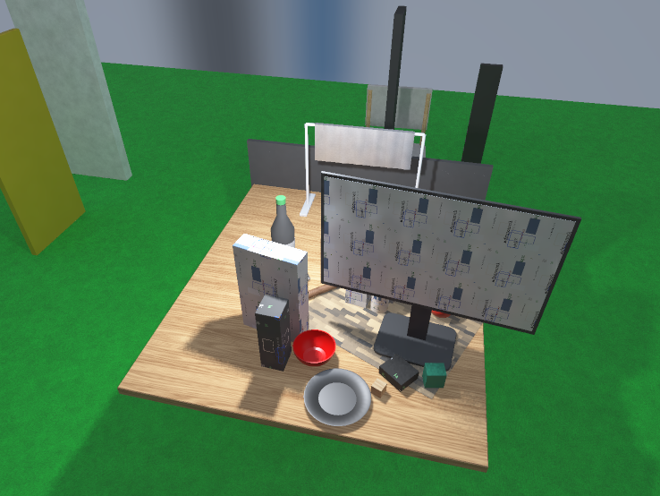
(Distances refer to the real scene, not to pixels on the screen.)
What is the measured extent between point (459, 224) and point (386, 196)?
18.0 centimetres

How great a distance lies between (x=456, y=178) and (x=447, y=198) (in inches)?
32.88

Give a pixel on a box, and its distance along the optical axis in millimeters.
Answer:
(274,332), 1234 millimeters

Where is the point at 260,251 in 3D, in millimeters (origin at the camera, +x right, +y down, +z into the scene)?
(-180, 8, 1256)

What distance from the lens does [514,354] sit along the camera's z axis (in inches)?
98.92

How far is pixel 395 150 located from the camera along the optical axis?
1.75 m

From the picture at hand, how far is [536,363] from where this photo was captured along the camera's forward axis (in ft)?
8.10

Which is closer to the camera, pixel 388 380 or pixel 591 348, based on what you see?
pixel 388 380

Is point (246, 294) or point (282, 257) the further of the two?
point (246, 294)

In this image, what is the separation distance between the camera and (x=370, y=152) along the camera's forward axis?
177.2cm

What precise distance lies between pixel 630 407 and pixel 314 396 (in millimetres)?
1804

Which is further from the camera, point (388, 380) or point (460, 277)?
point (388, 380)

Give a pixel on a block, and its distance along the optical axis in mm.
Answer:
(378,388), 1251 mm

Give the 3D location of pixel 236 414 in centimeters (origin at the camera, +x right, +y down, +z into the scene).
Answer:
(-23.8, 42.6, 122.6)

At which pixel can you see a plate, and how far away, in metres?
[337, 397], 1.259 metres

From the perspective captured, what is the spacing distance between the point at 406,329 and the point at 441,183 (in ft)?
2.36

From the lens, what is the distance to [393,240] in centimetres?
122.0

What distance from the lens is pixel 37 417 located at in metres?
2.18

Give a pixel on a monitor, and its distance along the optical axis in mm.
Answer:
(439, 260), 1209 mm

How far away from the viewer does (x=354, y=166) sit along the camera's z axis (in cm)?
195.3

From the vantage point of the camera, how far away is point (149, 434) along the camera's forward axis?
212.3 cm
